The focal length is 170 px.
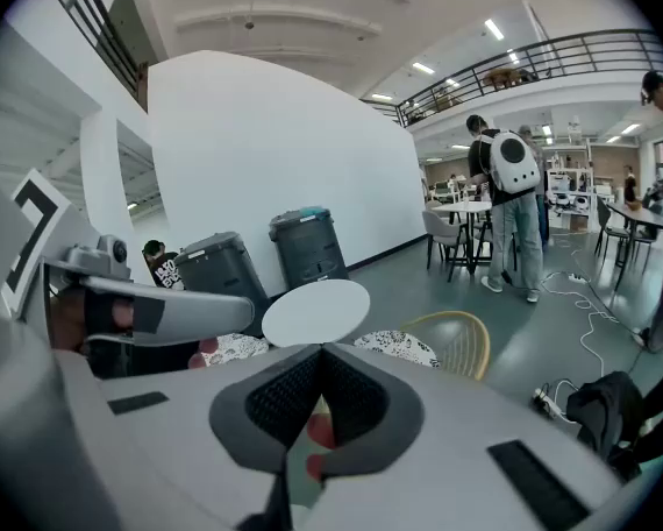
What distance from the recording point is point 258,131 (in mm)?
1714

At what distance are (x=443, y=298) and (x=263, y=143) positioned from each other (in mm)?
2637

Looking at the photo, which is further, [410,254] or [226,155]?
[410,254]

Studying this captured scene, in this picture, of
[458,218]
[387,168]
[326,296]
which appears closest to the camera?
[326,296]

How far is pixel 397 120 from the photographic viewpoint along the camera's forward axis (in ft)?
14.663

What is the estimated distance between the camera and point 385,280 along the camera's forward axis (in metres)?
2.179

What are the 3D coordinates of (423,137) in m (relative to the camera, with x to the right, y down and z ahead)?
(2.635, -3.554, 3.962)

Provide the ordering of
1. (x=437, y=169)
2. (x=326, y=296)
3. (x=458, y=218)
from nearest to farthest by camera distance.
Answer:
(x=326, y=296) → (x=458, y=218) → (x=437, y=169)

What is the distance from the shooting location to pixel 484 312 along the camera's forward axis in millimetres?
1219

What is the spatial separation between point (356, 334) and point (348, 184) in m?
1.950

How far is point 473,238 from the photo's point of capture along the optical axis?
1688mm

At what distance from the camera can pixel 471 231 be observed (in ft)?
5.444

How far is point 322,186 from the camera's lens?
7.209ft

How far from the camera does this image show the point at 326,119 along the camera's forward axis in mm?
2014

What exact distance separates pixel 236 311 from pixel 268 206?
6.968ft

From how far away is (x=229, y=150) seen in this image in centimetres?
163.8

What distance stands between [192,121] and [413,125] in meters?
5.201

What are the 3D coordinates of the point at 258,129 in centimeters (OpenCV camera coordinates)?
(-87.9, -164.7, 171.1)

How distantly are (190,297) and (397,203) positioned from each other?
3.124 metres

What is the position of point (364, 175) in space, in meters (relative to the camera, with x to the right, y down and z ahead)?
(0.500, -1.338, 2.418)

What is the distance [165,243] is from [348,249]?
243.9 centimetres

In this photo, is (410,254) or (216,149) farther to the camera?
(410,254)

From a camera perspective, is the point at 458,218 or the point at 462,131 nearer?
the point at 458,218
